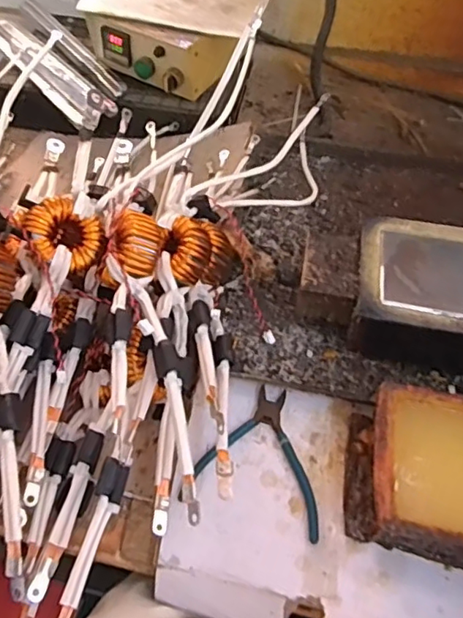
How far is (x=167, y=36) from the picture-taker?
74.8 cm

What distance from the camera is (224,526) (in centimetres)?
51.6

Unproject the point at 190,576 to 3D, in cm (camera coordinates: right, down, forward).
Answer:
(-3.6, 23.0, 49.6)

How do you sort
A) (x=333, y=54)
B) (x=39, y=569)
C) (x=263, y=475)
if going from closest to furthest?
(x=39, y=569), (x=263, y=475), (x=333, y=54)

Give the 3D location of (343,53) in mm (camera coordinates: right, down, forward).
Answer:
(187, -430, 958)

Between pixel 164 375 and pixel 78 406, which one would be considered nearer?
pixel 164 375

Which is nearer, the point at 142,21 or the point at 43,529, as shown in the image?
the point at 43,529

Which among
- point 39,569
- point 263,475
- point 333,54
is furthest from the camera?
point 333,54

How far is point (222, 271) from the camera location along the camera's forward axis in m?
0.642

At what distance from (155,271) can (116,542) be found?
0.262 meters

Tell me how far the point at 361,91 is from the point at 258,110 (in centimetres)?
18.0

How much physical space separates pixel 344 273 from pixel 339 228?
6.10 inches

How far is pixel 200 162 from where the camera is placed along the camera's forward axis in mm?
780

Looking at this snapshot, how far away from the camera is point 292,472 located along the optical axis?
21.79 inches

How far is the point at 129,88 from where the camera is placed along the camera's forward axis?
2.724ft

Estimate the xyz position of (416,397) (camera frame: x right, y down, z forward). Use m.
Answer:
(0.168, 0.081, 0.536)

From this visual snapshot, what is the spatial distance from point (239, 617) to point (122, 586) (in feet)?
0.368

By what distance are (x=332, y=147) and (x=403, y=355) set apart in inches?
13.87

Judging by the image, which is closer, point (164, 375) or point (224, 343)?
point (164, 375)

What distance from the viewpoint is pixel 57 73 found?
78.2 cm

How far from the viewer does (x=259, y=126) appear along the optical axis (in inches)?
34.44

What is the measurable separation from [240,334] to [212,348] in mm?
95

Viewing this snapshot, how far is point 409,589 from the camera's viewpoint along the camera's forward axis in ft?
1.638
